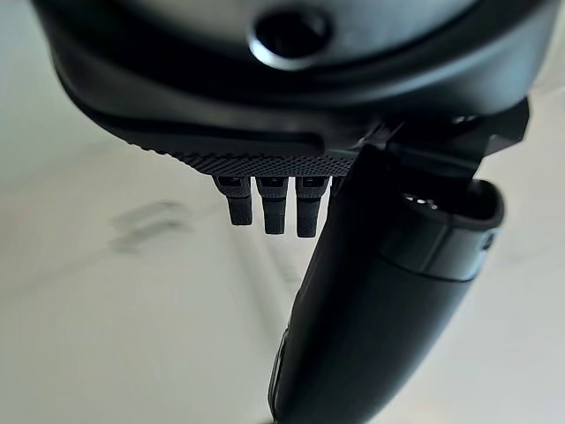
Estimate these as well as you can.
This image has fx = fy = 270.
Could you tell me how far apart the spot at pixel <154, 222> and the spot at pixel <364, 71> really are?
Answer:
I'd say 64.4 cm.
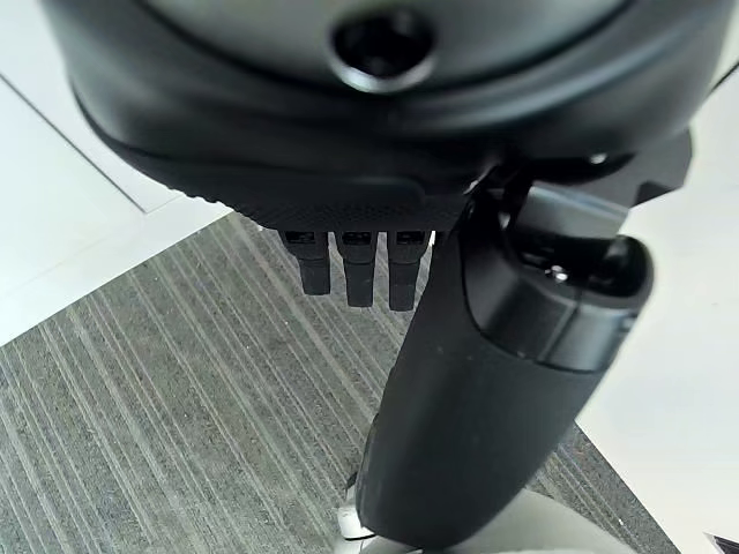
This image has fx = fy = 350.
Could you tell me how far apart the spot at pixel <304, 521> and the spot at pixel <216, 416> really are?
Answer:
I'd say 20.8 cm.
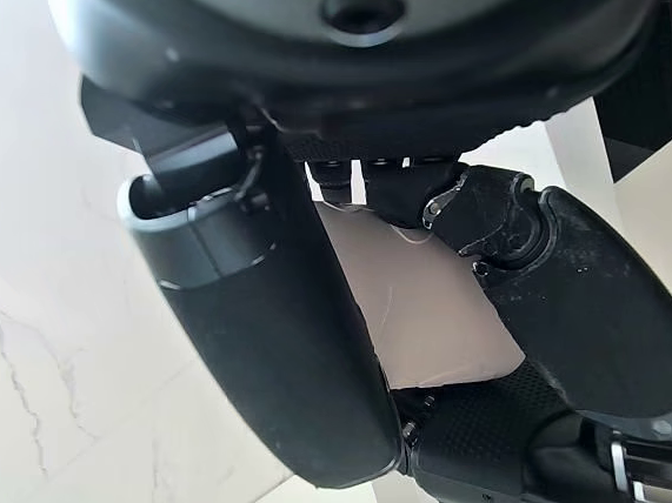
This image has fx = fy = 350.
Could you tell me how far apart the spot at pixel <451, 461> and the spot at pixel <278, 269> really are?
Answer:
I'd say 11.6 cm.
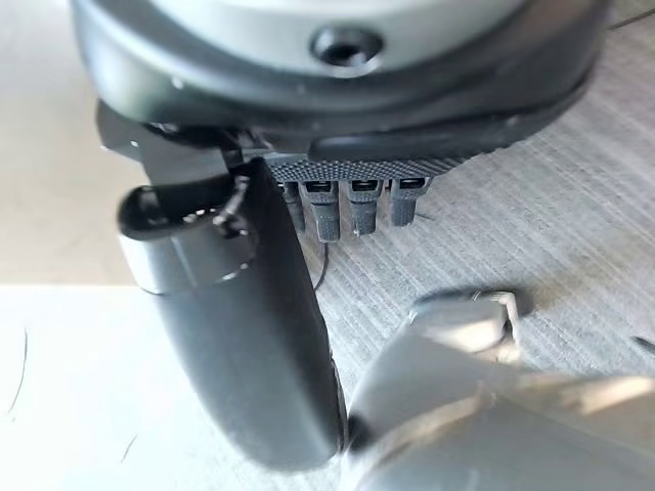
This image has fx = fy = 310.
Could you tell me how far apart the spot at pixel <35, 415> and the spot at pixel <263, 155> really are?
Answer:
I'd say 146.3 cm.
